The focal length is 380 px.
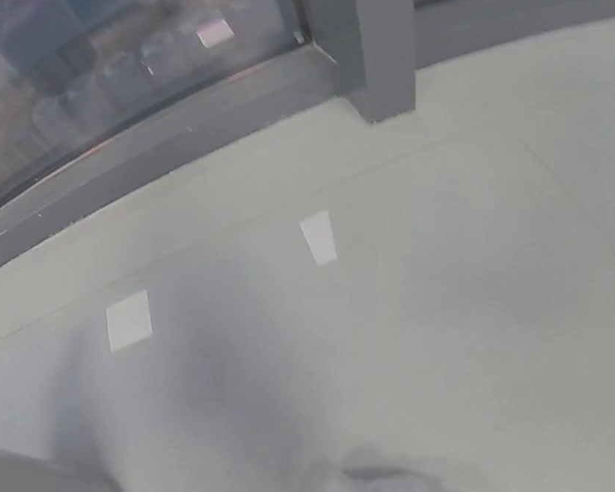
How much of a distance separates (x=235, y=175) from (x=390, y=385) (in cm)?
30.8

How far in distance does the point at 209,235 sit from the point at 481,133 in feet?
1.11

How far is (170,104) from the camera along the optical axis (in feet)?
1.62

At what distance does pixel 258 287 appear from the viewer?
0.39 m

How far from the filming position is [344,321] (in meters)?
0.35

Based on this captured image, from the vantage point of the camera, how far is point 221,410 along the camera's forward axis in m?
0.33

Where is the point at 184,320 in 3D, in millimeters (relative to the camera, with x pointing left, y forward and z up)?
(127, 378, -76)

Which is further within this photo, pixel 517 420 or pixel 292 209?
pixel 292 209

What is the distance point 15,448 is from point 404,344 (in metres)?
0.44

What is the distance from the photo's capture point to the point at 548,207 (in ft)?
1.23

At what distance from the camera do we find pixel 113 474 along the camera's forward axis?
296 mm

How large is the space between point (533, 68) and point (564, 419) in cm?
45.2

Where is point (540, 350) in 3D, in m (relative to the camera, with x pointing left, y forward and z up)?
(-0.202, 0.303, -0.079)

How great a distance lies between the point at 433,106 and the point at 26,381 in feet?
2.01

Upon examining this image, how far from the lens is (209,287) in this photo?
1.298 feet

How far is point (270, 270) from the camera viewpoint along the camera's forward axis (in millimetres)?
395

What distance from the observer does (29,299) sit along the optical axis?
0.42 metres

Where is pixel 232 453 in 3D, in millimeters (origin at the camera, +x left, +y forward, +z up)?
(61, 301, -182)

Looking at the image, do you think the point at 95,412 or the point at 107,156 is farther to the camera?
the point at 107,156

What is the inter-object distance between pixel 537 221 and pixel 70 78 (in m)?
0.59

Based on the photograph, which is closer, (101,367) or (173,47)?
(101,367)
